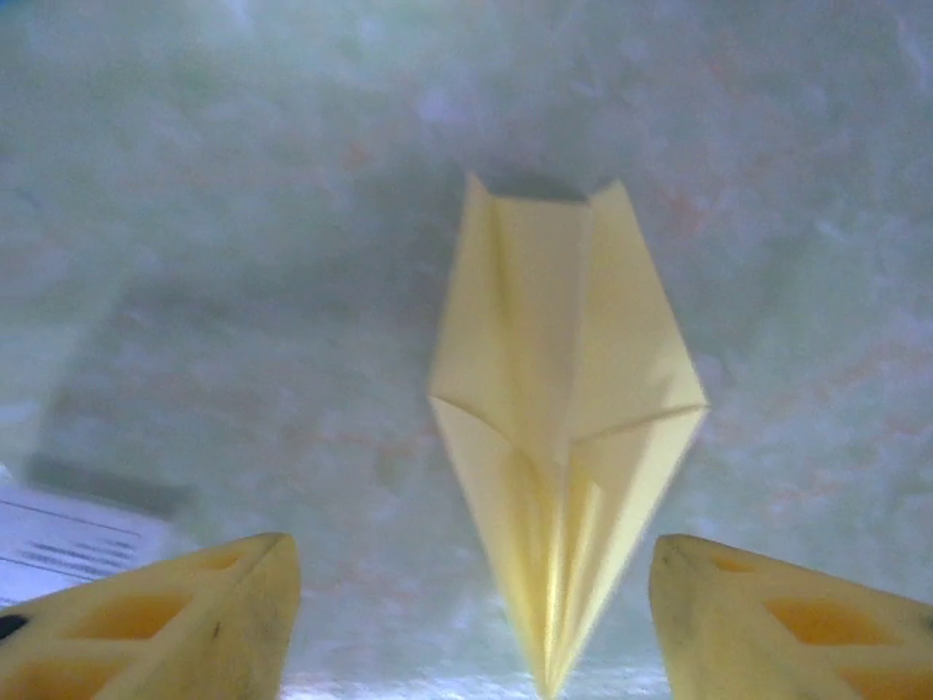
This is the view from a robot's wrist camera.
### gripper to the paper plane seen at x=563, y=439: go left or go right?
right

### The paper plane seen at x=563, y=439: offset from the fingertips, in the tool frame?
right 3.5 cm; down 6.8 cm; forward 11.1 cm

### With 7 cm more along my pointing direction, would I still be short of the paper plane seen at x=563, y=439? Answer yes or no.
yes

